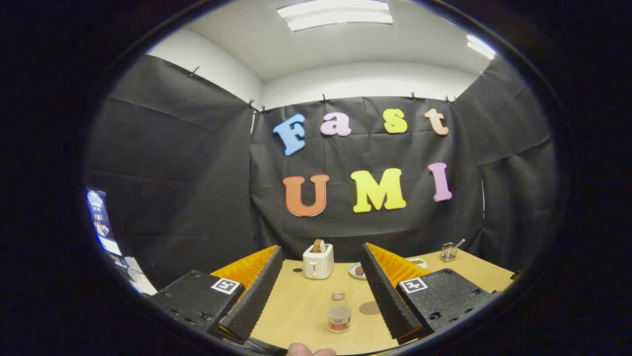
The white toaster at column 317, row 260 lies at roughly 0.68 m from the camera.
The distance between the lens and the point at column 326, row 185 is 1.07 m.
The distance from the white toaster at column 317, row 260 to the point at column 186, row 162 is 0.94 m.
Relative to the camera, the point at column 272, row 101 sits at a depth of 1.94 m.
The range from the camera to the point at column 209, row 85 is 0.74 m.
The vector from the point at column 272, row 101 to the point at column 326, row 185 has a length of 1.76 m.
